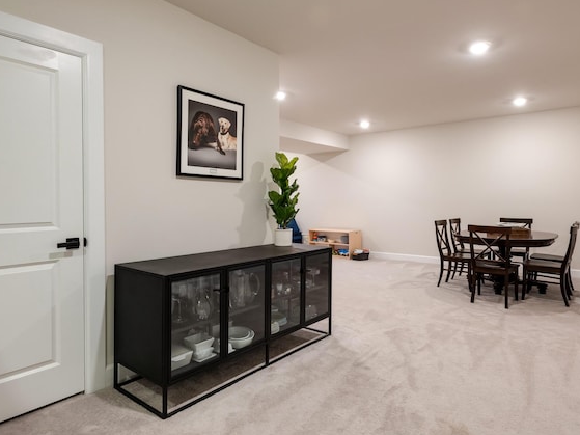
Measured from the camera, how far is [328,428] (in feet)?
6.07

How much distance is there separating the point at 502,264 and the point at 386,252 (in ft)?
10.3

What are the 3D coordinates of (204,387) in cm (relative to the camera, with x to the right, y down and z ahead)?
(-52, 104, 226)

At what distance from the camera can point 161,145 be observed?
2.51m

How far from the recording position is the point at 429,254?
22.1ft

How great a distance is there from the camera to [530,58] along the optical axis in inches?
142

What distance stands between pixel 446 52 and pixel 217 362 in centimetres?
330

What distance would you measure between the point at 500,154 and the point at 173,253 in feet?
18.1

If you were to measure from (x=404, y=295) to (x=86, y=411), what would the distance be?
3.53 metres

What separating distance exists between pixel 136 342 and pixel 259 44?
256cm

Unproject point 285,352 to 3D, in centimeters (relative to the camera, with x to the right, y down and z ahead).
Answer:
(-3, 101, 278)

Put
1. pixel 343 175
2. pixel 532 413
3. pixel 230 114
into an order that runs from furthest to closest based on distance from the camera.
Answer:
pixel 343 175
pixel 230 114
pixel 532 413

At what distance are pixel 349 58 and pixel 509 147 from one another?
3.70m

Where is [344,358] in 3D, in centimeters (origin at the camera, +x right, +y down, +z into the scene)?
(40, 102, 268)

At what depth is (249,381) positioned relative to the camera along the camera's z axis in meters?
2.33

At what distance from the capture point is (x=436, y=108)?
551cm

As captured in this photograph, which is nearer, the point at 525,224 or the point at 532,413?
the point at 532,413

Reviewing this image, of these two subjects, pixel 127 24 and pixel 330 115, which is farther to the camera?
pixel 330 115

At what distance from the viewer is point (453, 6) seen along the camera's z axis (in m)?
2.69

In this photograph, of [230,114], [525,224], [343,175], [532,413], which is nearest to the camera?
[532,413]

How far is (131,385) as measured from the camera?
2286mm

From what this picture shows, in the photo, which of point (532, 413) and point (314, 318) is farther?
point (314, 318)

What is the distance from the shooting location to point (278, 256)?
2.60m
